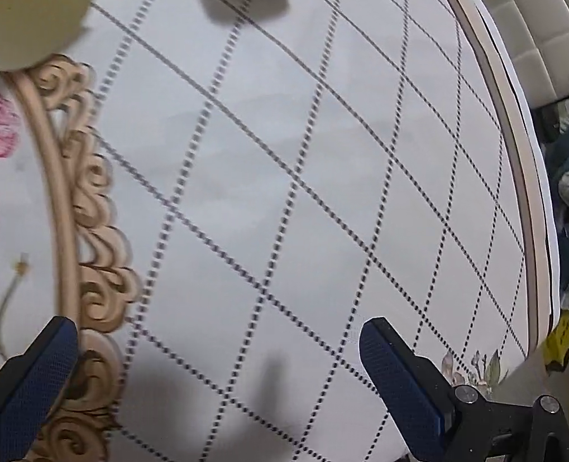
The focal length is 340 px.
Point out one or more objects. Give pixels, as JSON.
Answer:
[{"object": "white chair", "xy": [556, 28]}]

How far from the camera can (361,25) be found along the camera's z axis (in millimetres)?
208

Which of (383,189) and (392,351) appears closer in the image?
(392,351)

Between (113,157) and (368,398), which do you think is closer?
(113,157)

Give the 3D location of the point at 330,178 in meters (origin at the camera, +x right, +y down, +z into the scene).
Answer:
(0.027, -0.030, 0.196)

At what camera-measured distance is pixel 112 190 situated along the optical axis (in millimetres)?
158

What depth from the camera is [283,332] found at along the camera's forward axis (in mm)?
186

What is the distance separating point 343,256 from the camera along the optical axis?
7.78 inches

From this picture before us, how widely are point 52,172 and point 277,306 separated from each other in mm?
141

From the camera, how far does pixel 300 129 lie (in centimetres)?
19.1

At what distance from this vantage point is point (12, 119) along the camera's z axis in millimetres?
138

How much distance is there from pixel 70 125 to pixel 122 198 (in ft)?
0.166

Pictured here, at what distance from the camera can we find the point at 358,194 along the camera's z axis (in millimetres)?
202

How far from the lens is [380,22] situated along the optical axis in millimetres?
214

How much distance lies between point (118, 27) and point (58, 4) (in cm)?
4.3

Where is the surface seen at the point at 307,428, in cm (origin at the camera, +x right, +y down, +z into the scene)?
(2.0, 12.3, 19.2)

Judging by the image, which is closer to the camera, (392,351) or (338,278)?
(392,351)

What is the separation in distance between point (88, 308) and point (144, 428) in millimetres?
77
